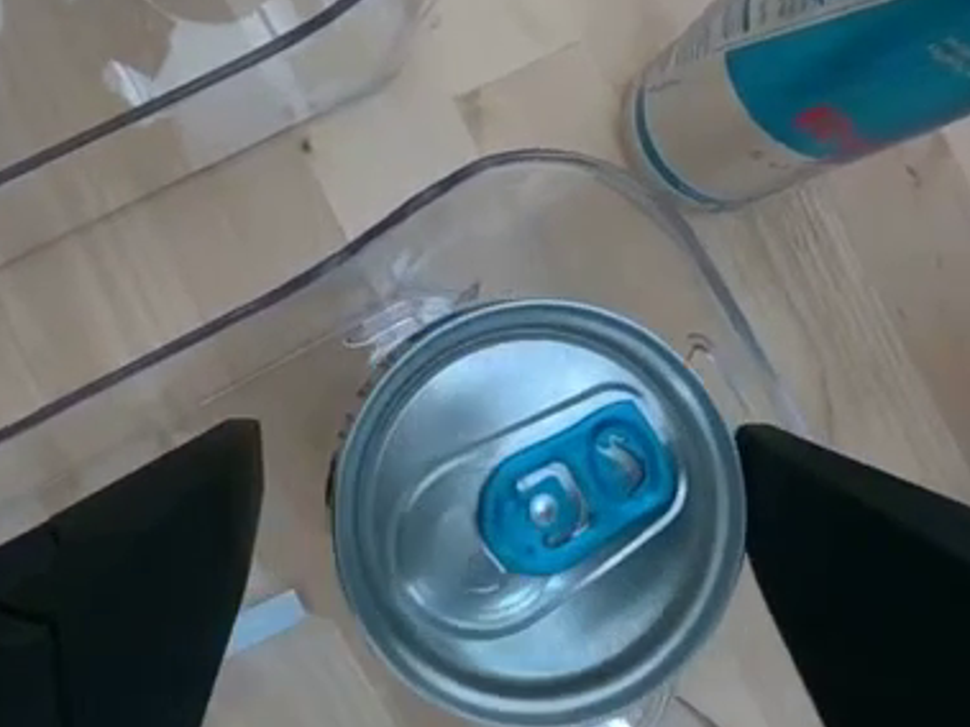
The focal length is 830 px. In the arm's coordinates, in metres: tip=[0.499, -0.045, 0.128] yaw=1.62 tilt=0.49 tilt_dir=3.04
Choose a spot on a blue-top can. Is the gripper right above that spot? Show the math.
Blue-top can: pixel (543, 508)
Where the gripper would land: (500, 441)
Offset right in the image ≈ 0.003 m
Offset up in the image ≈ -0.007 m
Image right, in the arm's axes = (cos(yaw), sin(yaw)) = (cos(1.62), sin(1.62)) = (-0.049, 0.999)
Image up, in the arm's axes = (-sin(yaw), cos(yaw)) = (-0.999, -0.049)
Move = offset right · image right + offset up · image up = 0.003 · (-0.049, 0.999) + (-0.007) · (-0.999, -0.049) = (0.007, 0.003) m
New position = tip + move = (0.499, -0.045) + (0.007, 0.003) = (0.506, -0.042) m
Distance to move = √(0.007² + 0.003²) = 0.008 m
Lined up (within 0.02 m)? 0.008 < 0.02, so yes
